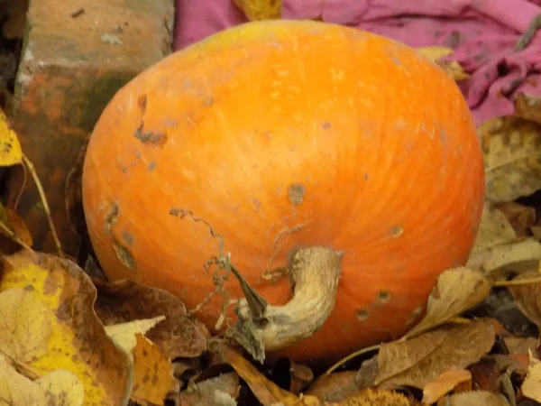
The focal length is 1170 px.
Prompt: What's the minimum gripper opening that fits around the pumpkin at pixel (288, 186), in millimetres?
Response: 234 millimetres.

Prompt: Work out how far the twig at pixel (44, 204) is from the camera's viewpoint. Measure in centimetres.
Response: 75 centimetres.

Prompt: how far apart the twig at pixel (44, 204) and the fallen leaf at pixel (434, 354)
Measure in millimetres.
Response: 265 millimetres.

